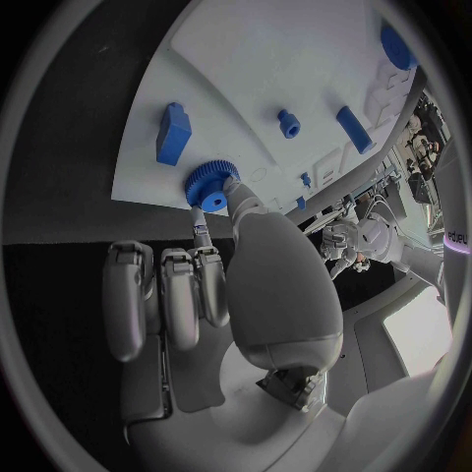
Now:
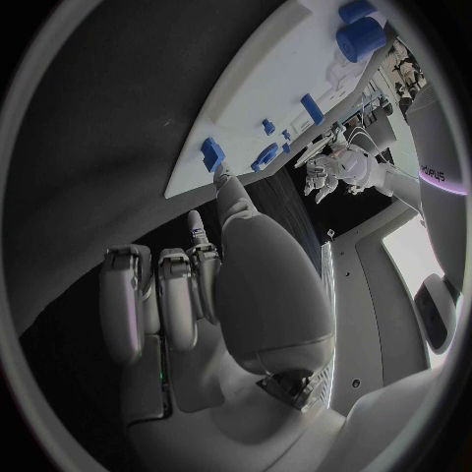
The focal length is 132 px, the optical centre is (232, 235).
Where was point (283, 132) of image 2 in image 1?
[303, 175]
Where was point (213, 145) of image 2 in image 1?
[175, 110]
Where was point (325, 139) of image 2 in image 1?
[335, 212]
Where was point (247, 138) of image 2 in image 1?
[251, 152]
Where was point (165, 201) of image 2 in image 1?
[118, 209]
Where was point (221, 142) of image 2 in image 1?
[203, 131]
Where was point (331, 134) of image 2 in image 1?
[342, 208]
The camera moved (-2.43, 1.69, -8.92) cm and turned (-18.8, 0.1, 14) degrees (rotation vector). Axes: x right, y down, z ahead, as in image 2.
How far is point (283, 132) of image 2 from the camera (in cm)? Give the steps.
Same point in image 1: (303, 175)
Lens distortion: too large to triangulate
Depth by eye ≈ 24.1 cm
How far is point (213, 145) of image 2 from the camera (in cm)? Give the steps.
Same point in image 1: (175, 110)
Lens distortion: too large to triangulate
Depth by eye ≈ 12.5 cm
